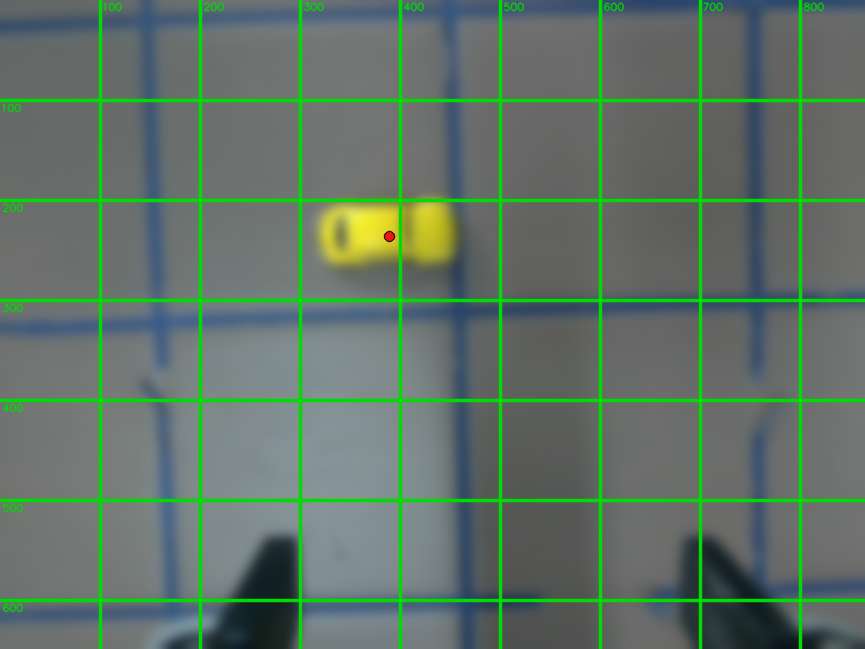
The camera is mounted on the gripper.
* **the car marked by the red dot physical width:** 4.4 cm
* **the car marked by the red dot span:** 11.4 cm
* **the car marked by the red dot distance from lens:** 46.4 cm
